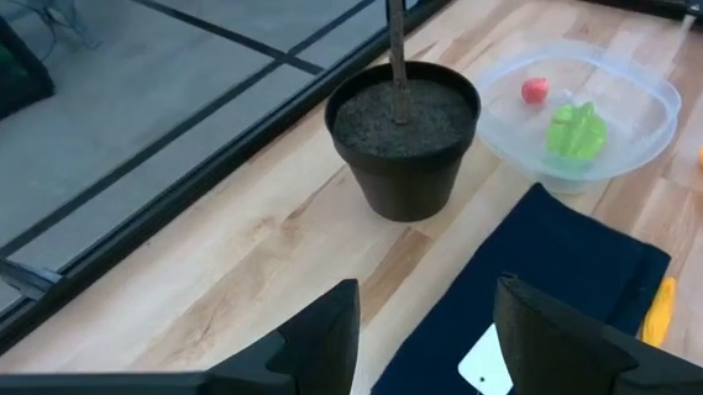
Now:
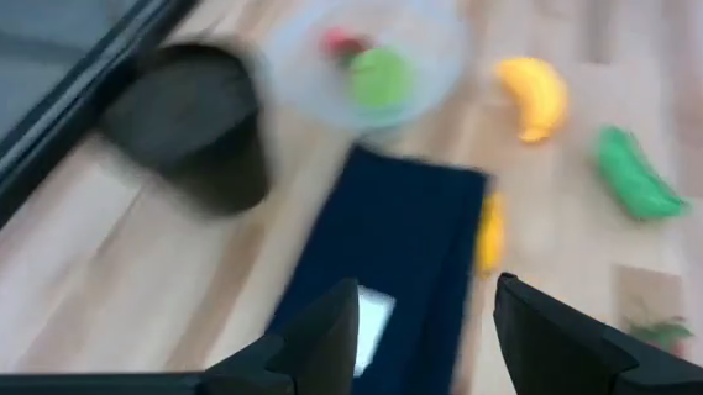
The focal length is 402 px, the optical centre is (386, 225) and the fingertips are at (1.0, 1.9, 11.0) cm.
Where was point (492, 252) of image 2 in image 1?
[659, 334]
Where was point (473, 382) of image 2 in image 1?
out of view
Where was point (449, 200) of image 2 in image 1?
[618, 266]
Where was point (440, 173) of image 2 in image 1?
[618, 238]
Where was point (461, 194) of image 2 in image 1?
[635, 264]
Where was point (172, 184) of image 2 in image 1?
[361, 181]
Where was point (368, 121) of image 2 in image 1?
[551, 171]
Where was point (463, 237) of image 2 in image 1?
[632, 308]
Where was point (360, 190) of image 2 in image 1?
[529, 231]
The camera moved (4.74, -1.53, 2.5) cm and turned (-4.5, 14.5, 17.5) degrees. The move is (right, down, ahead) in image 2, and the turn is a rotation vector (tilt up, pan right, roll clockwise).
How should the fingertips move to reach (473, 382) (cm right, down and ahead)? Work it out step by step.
In image 1: out of view, so can't triangulate
Depth by eye ≈ 25.8 cm
Right of the camera = (x - centre x) * depth / focal length = (473 - 386) * 25.8 / 402 = 5.6 cm
Down from the camera = (y - centre y) * depth / focal length = (382 - 225) * 25.8 / 402 = 10.1 cm
From the fingertips = (right, down, depth) - fingertips = (5.6, 10.1, 25.8) - (1.0, 1.9, 11.0) = (4.6, 8.2, 14.8) cm
Would closing now pinch that exact spot? no
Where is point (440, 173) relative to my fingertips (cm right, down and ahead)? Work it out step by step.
In image 1: (618, 238)
Lens distortion: small
Corrected for the turn = (618, 238) rotated by (4.5, -14.5, -17.5) degrees = (489, 158)
Shift in x = 489 - 440 = 49 px
Pixels from centre = 489 - 386 = 103 px
Depth = (focal length * move right - pixels from centre * move ahead) / shift = (402 * 4.74 - 103 * 2.5) / 49 = (1905.48 - 257.5) / 49 = 1647.98 / 49 = 33.6 cm
Right of the camera = (x - centre x) * depth / focal length = (440 - 386) * 33.6 / 402 = 4.5 cm
Down from the camera = (y - centre y) * depth / focal length = (173 - 225) * 33.6 / 402 = -4.3 cm
From the fingertips = (right, down, depth) - fingertips = (4.5, -4.3, 33.6) - (1.0, 1.9, 11.0) = (3.5, -6.2, 22.6) cm
Would closing now pinch that exact spot? no
